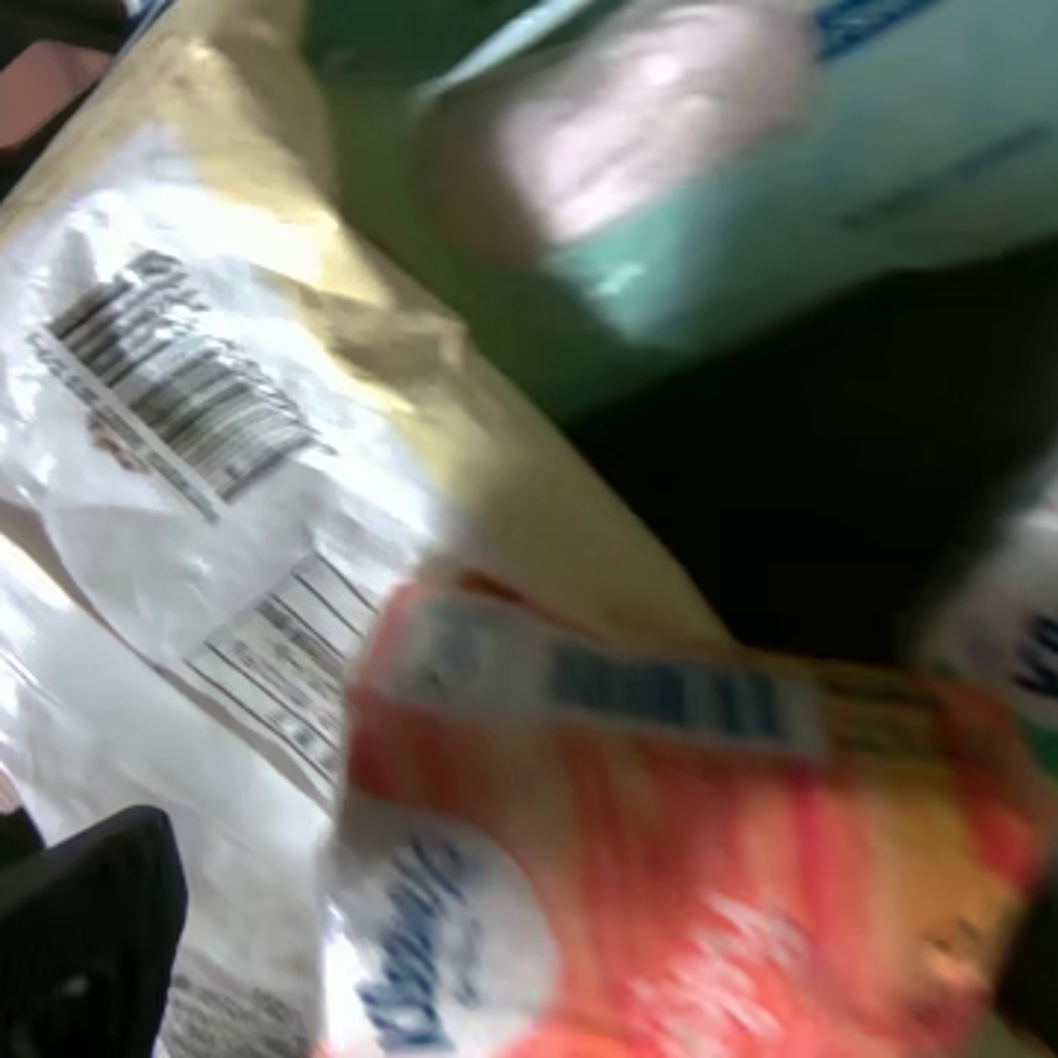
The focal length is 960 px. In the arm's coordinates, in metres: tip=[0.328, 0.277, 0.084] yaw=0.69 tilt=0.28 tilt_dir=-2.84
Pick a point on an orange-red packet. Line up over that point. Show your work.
Orange-red packet: at (689, 853)
Spot straight below the gripper: (623, 868)
Gap right in the image: about 0.006 m
Gap up in the image: about 0.003 m
Image right, in the arm's axes = (cos(yaw), sin(yaw)) = (cos(0.69), sin(0.69)) = (0.771, 0.637)
Image up, in the arm's axes = (-sin(yaw), cos(yaw)) = (-0.637, 0.771)
Move = gap right * image right + gap up * image up = 0.006 * (0.771, 0.637) + 0.003 * (-0.637, 0.771) = (0.003, 0.006) m
New position = tip + move = (0.328, 0.277) + (0.003, 0.006) = (0.331, 0.283) m
Length of the move = sqrt(0.003^2 + 0.006^2) = 0.007 m
Already lined up (within 0.02 m)? 0.007 < 0.02, so yes
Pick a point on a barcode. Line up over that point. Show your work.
Barcode: at (186, 383)
Spot straight below the gripper: (623, 868)
Gap right in the image: about -0.049 m
Gap up in the image: about 0.044 m
Image right, in the arm's axes = (cos(yaw), sin(yaw)) = (cos(0.69), sin(0.69)) = (0.771, 0.637)
Image up, in the arm's axes = (-sin(yaw), cos(yaw)) = (-0.637, 0.771)
Move = gap right * image right + gap up * image up = -0.049 * (0.771, 0.637) + 0.044 * (-0.637, 0.771) = (-0.066, 0.003) m
New position = tip + move = (0.328, 0.277) + (-0.066, 0.003) = (0.262, 0.280) m
Length of the move = sqrt((-0.066)^2 + 0.003^2) = 0.066 m
Already lined up (within 0.02 m)? 0.066 >= 0.02, so no
